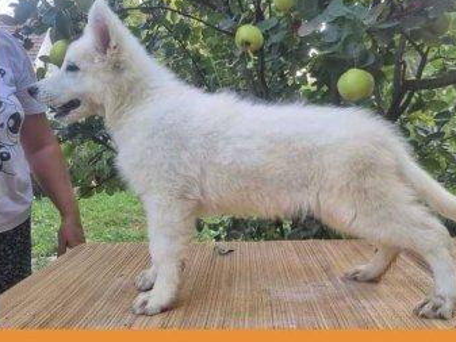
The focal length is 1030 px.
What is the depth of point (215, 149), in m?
2.414
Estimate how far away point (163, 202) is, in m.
2.452
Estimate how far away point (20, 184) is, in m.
2.667
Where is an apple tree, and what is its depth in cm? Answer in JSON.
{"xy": [329, 54], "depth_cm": 253.6}
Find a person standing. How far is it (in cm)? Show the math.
Location: (26, 161)
Edges: (10, 34), (31, 272)
Span in pixels = sqrt((31 - 10)^2 + (272 - 34)^2) = 239 px
Actual span: about 62.1 cm
Distance from the camera = focal length * actual span / span in pixels = 1030 * 62.1 / 239 = 267.6 cm
